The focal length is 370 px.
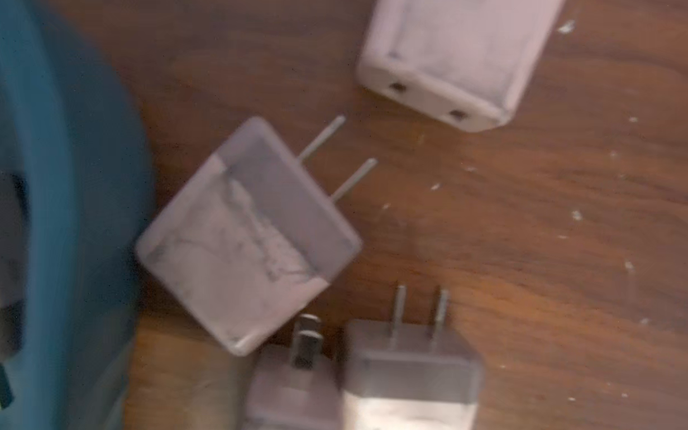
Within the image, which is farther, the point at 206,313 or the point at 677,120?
the point at 677,120

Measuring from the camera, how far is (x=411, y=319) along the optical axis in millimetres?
122

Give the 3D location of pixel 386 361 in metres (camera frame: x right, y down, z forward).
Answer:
(0.011, 0.037, 0.097)

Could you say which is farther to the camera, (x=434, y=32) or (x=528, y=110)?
(x=528, y=110)

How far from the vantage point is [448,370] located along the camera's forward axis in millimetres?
99

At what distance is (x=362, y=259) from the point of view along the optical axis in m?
0.119

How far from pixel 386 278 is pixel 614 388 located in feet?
0.319

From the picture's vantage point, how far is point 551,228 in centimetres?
12.4

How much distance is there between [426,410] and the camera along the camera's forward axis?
0.316 ft

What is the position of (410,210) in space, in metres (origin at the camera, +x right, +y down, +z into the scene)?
(0.020, 0.000, 0.118)

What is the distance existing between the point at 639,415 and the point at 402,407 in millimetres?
109

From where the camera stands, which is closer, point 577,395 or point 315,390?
point 315,390

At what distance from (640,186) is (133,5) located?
6.26 inches

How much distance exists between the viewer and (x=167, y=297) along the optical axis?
0.115 meters

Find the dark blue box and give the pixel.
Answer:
(61, 213)

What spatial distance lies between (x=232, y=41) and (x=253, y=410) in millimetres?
92

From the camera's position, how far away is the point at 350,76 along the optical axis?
115 millimetres

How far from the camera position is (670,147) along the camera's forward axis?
126 mm
